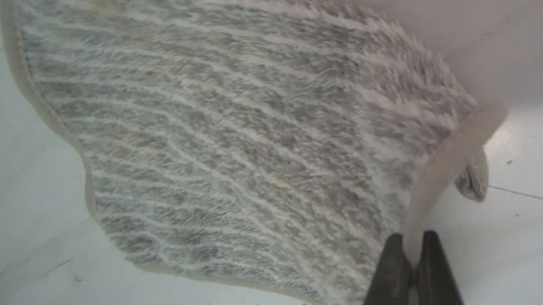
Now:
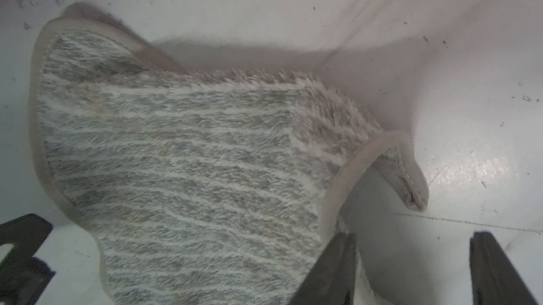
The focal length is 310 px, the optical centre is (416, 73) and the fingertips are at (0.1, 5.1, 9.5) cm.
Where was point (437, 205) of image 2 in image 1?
[524, 178]
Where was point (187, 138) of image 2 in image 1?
[208, 60]
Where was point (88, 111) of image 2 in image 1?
[84, 2]
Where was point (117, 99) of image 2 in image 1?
out of view
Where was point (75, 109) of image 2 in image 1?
out of view
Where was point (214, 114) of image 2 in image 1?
[251, 37]
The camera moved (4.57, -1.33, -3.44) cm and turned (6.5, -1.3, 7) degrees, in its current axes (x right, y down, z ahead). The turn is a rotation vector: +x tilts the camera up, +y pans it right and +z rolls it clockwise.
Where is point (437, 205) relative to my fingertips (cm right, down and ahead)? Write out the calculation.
Same point in image 1: (524, 178)
Lens distortion: small
Without the rotation = (524, 178) rotated by (-6.5, 1.3, -7) degrees = (552, 205)
Shift in x = 552 - 437 = 115 px
Pixels from centre = 552 - 416 = 136 px
Depth = (focal length * move right - pixels from centre * move ahead) / shift = (310 * 4.57 - 136 * (-3.44)) / 115 = (1416.7 - (-467.84)) / 115 = 1884.54 / 115 = 16.4 cm
Right of the camera ~ 1.1 cm
Down from the camera ~ 6.5 cm
Offset = (right, down, depth) - fingertips = (1.1, 6.5, 16.4) - (0.1, 5.1, 9.5) = (1.0, 1.4, 6.9) cm
Between the fingers? no
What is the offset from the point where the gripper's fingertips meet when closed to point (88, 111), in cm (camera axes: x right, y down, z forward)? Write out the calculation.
Same point in image 1: (84, 2)
Lens distortion: small, but non-square pixels can throw off triangulation
Depth by eye ~ 18.1 cm
Right of the camera = (x - centre x) * depth / focal length = (88 - 416) * 18.1 / 310 = -19.2 cm
Down from the camera = (y - centre y) * depth / focal length = (111 - 73) * 18.1 / 310 = 2.2 cm
Offset = (right, down, depth) - fingertips = (-19.2, 2.2, 18.1) - (0.1, 5.1, 9.5) = (-19.3, -2.9, 8.6) cm
Between the fingers? no
